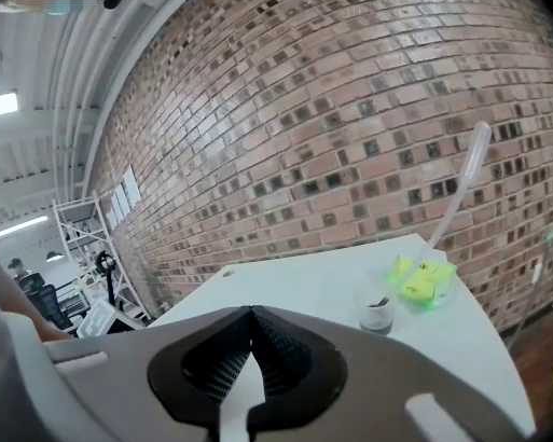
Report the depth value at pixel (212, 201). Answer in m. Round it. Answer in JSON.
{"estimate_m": 0.71}

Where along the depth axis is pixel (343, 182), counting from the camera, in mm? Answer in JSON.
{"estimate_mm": 505}

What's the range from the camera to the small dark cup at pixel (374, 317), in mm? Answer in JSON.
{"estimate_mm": 194}

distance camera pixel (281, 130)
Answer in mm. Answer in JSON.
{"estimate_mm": 524}

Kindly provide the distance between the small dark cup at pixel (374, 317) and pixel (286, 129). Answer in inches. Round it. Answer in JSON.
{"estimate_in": 22}

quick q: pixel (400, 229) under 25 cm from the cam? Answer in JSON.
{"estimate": false}

